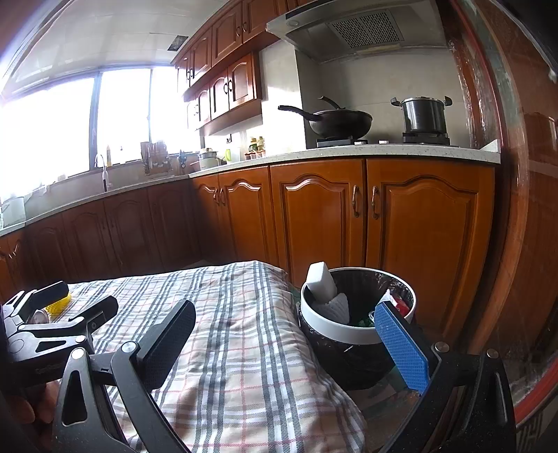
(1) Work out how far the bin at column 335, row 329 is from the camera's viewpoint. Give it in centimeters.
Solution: 26.6
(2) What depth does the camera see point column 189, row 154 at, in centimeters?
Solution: 183.3
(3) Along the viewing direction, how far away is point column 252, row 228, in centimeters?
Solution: 117.1
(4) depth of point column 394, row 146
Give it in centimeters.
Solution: 54.9
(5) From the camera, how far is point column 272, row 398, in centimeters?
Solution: 18.5
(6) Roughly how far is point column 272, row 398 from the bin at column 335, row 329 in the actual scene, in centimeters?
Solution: 12.5
